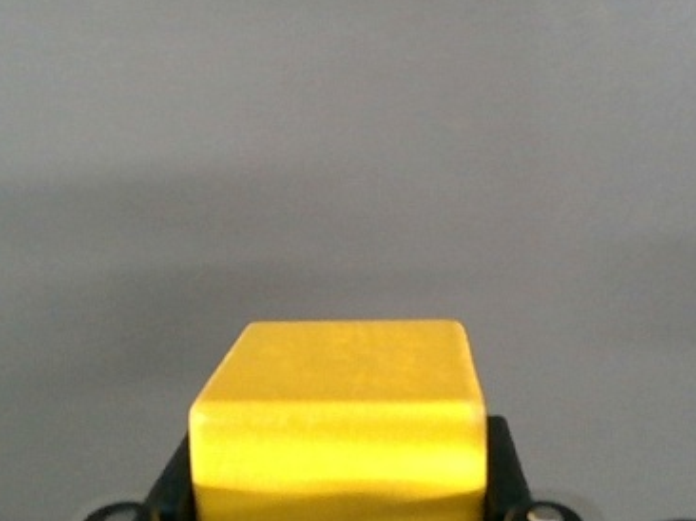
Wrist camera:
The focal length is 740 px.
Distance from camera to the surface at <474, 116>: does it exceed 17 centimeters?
yes
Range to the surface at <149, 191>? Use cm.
Estimated at 37.5 centimeters.
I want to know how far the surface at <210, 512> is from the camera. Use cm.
Depth: 12.4 centimeters.
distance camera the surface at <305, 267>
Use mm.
381 millimeters from the camera.
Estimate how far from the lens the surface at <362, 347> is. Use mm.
Depth: 149 millimeters.
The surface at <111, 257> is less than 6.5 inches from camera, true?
no
